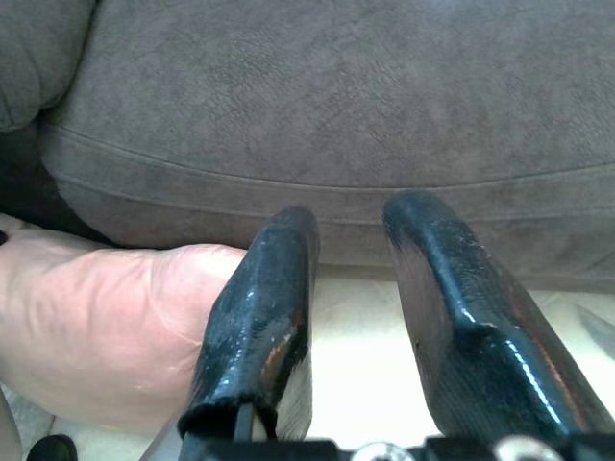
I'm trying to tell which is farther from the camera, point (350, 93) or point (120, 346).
Point (120, 346)
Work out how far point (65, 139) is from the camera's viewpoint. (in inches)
11.8 inches
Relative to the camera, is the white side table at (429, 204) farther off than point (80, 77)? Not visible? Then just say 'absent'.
absent
